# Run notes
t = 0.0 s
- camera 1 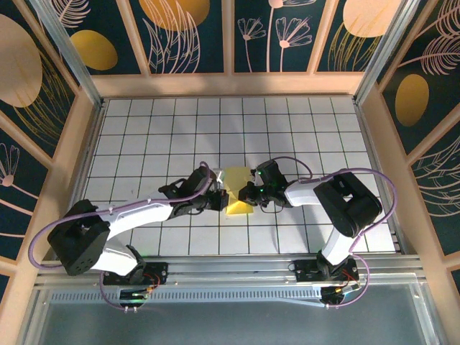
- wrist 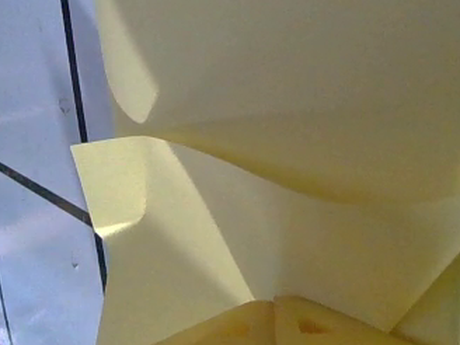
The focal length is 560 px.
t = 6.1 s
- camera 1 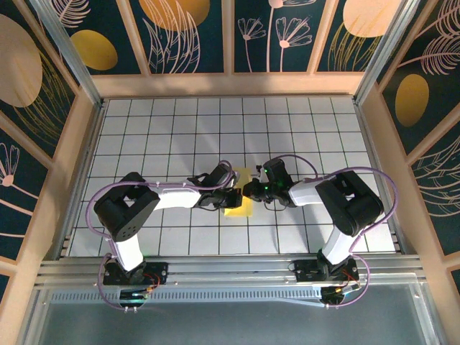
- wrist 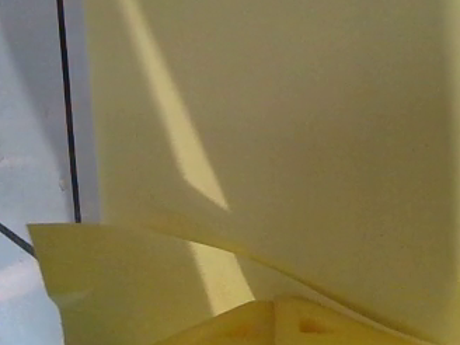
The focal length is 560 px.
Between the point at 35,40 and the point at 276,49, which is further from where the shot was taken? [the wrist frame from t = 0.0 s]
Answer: the point at 35,40
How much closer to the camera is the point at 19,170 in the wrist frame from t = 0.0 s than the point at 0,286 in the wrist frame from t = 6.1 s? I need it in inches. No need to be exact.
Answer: 2 in
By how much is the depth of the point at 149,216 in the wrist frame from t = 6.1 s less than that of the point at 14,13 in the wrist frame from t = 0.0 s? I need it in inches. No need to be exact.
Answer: 1 in
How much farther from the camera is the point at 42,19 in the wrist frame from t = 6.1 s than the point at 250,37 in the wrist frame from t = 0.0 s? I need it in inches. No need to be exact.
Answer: 3 in
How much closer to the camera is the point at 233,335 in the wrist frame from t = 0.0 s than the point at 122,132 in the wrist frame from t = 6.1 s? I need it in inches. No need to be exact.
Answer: 2 in
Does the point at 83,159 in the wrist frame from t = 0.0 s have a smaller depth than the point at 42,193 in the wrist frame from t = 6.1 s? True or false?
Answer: true
